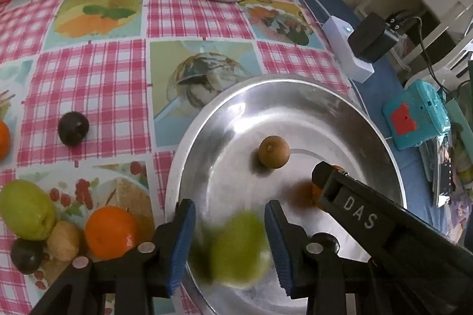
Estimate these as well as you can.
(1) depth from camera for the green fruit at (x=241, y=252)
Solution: The green fruit at (x=241, y=252) sits about 109 mm away.
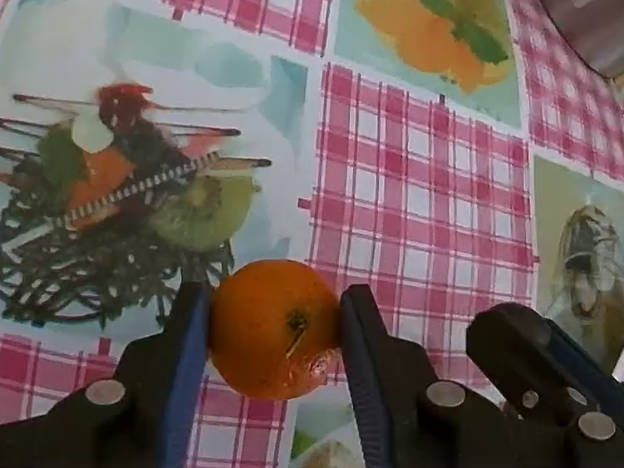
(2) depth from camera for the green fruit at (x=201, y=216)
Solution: The green fruit at (x=201, y=216) sits about 166 mm away.
